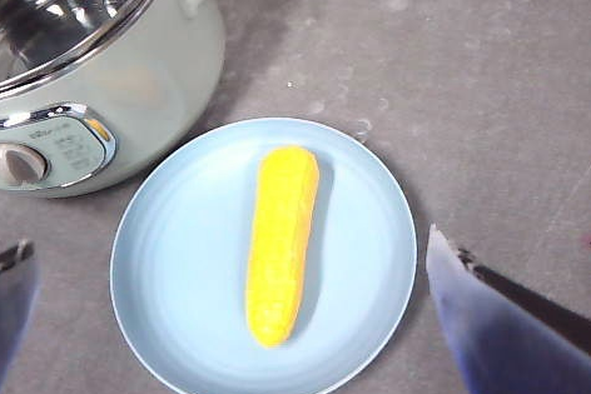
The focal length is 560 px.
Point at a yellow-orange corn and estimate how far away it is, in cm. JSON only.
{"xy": [281, 239], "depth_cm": 35.1}
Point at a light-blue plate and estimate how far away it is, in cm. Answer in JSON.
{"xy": [179, 263], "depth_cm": 39.0}
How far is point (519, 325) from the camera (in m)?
0.10
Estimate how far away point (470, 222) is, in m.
0.36
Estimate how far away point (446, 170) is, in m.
0.39
